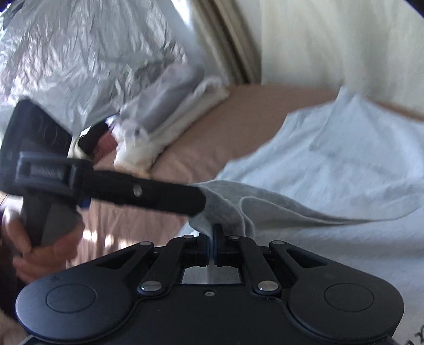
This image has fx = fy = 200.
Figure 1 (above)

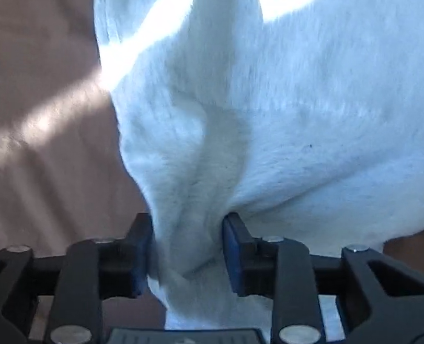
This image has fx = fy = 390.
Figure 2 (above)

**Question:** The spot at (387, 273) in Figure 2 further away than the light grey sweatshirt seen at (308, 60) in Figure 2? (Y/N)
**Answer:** N

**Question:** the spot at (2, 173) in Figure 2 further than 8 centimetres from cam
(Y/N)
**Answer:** Y

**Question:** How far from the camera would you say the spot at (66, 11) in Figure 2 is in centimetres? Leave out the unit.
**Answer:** 20.3

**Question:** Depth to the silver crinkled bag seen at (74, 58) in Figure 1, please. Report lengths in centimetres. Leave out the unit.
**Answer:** 67.9

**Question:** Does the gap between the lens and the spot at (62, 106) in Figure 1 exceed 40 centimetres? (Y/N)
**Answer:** Y

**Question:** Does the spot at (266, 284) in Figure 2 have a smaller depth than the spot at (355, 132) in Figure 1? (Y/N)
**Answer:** Y

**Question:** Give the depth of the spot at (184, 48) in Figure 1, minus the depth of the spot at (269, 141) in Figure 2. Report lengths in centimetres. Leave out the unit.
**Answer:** 84.6

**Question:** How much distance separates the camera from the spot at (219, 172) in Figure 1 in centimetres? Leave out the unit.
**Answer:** 32.7

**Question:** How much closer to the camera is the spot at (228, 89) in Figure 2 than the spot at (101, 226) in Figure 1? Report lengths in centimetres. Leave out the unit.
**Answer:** 18.9

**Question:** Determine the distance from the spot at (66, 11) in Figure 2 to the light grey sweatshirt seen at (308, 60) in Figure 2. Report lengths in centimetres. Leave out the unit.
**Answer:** 14.1

